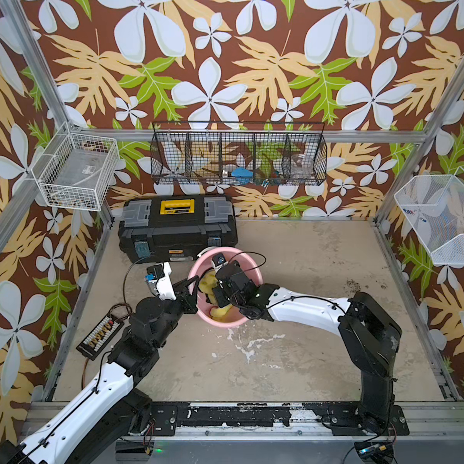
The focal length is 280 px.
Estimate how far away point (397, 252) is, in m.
1.152
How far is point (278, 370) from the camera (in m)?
0.843
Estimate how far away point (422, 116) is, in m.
0.926
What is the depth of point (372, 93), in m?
0.864
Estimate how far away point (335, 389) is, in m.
0.810
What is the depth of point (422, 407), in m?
0.788
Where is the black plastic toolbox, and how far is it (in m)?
(170, 227), 0.966 m
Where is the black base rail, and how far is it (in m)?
(157, 419), 0.755 m
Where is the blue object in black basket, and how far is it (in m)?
(243, 174), 0.963 m
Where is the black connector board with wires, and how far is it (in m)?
(92, 345), 0.870 m
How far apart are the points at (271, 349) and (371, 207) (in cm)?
77.6
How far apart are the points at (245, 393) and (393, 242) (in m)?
0.869
